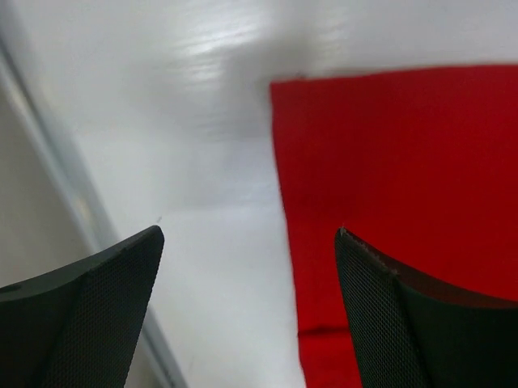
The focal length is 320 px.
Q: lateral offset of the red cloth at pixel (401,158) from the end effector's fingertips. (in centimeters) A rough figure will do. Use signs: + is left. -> -9
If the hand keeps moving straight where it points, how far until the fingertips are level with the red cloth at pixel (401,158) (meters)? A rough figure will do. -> 0.06
